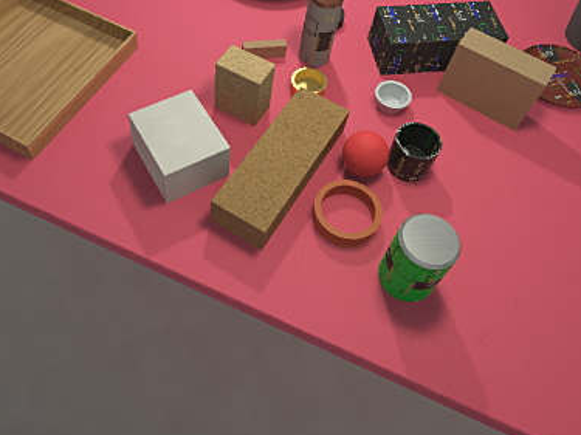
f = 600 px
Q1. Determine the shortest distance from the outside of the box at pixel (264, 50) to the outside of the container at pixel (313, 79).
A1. roughly 5.2 cm

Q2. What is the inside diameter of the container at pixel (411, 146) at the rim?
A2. roughly 5.9 cm

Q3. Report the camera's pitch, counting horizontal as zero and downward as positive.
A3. roughly 60 deg

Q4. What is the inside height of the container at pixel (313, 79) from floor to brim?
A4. roughly 1.8 cm

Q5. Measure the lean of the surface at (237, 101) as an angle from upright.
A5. roughly 0 deg

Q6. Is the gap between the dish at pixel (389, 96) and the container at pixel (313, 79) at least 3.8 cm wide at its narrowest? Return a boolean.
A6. true

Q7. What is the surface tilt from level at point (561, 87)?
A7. roughly 0 deg

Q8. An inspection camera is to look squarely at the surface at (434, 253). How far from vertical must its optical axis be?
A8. roughly 0 deg

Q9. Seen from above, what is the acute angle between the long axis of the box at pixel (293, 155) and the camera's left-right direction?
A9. roughly 60 deg

